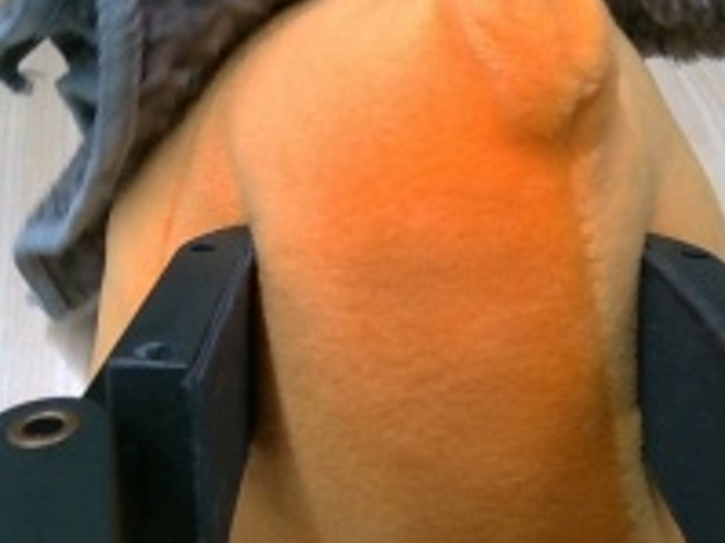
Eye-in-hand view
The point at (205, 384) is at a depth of 71 millimetres.
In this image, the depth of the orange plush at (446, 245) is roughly 84 millimetres.
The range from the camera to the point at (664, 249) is 93 millimetres.
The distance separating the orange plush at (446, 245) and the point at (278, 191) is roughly 21 millimetres.
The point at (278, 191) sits 91 millimetres from the camera.
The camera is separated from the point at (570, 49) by 80 millimetres.
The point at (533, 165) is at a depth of 83 millimetres.
